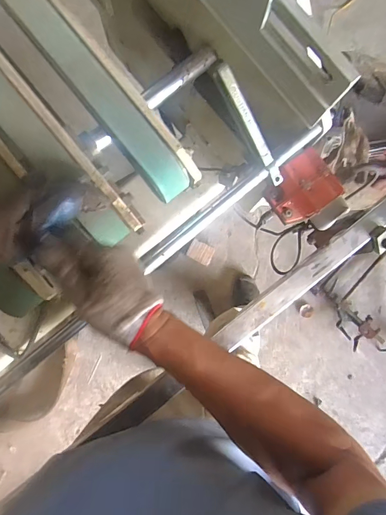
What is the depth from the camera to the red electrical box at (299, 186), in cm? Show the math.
Edges: (272, 210), (328, 167)
Physical span parallel to the image plane: about 11.1 cm
Span in pixels = sqrt((328 - 272)^2 + (210 - 167)^2) = 71 px
Focal length: about 360 px
Distance from the camera = focal length * physical span / span in pixels = 360 * 11.1 / 71 = 56.3 cm
